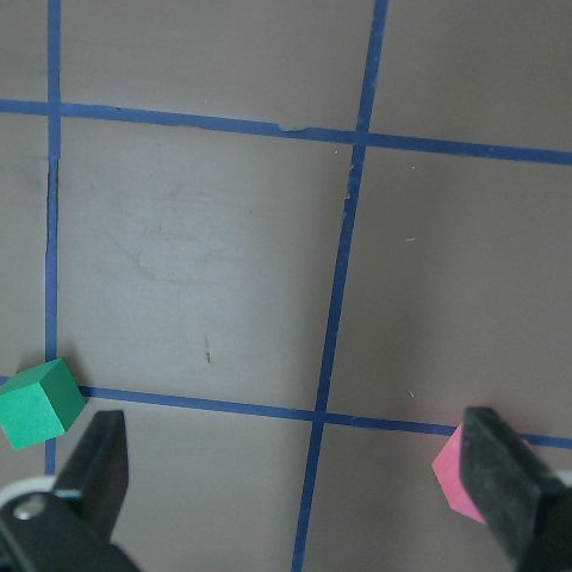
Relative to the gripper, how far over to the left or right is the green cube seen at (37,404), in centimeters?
From here, 19cm left.

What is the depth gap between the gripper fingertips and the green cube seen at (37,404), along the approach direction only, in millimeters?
About 257mm, forward only.

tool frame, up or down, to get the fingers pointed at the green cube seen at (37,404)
Move the gripper down.

